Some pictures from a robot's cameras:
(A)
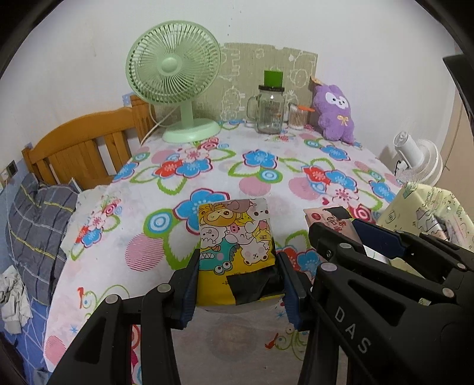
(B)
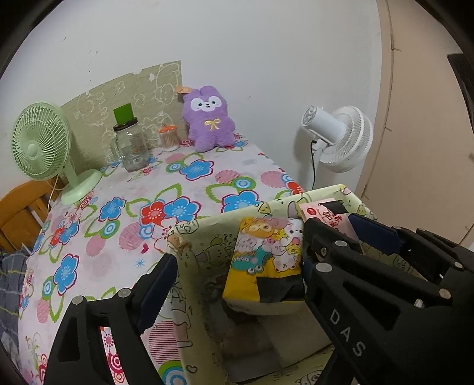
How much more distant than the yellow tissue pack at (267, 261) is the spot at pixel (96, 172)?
33cm.
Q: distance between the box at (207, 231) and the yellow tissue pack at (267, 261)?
6cm.
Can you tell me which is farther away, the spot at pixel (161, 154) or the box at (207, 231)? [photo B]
The spot at pixel (161, 154).
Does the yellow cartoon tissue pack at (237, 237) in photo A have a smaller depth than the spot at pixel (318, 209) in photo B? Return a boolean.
True
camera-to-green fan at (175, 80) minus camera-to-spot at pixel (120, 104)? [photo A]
-18cm.
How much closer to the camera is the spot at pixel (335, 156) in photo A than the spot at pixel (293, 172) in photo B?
46cm.
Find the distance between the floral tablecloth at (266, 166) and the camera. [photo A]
35cm.
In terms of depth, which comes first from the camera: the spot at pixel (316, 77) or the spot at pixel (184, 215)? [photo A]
The spot at pixel (184, 215).
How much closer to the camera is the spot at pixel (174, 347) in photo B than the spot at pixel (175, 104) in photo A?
21cm.
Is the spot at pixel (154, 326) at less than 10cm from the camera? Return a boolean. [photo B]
False
